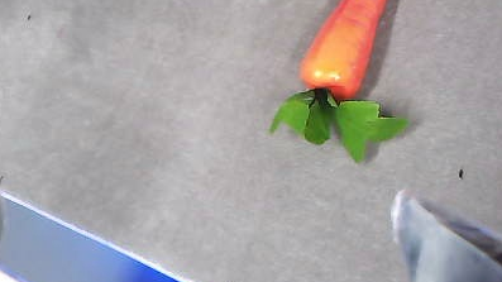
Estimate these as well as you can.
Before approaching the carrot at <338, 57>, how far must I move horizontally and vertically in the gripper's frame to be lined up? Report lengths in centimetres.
9.0 to the right, then 4.0 down
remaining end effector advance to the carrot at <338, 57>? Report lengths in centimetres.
24.5
